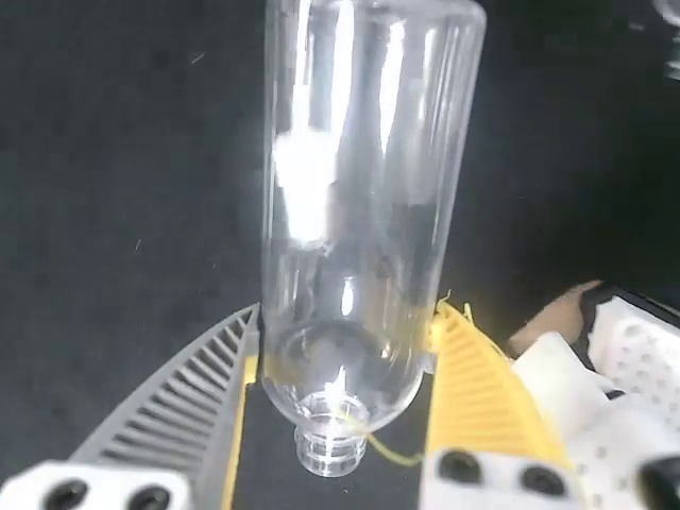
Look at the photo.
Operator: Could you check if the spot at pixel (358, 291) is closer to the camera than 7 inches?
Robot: Yes.
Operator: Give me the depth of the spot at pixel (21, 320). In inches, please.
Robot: 8.7 inches.
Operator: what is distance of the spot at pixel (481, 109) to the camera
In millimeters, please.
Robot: 181 millimeters.
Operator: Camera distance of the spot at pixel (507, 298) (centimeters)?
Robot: 21.2 centimeters.
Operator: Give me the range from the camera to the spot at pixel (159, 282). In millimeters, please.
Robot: 212 millimeters.
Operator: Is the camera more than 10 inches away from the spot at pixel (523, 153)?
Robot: No.
